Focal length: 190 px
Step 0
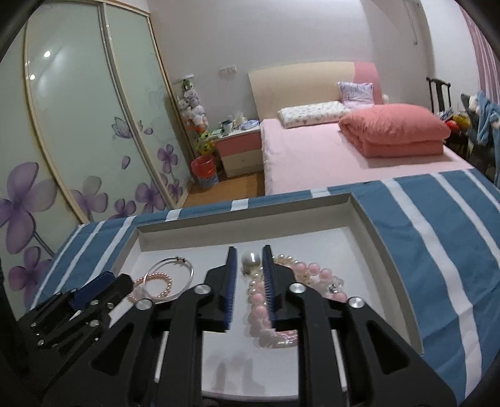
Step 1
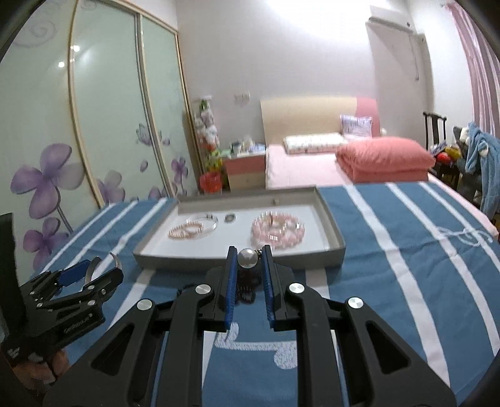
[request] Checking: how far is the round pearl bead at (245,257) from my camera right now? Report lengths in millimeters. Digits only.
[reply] 120
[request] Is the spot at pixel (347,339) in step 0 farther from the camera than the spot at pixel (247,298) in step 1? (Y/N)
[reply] N
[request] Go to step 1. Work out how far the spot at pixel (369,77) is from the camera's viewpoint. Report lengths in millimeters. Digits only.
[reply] 1704
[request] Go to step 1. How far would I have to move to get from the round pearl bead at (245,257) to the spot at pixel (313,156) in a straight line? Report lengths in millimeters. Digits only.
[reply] 1746
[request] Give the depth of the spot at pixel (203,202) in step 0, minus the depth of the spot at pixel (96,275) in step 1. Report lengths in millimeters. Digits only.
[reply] 1540
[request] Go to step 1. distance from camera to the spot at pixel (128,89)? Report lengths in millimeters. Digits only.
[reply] 1094
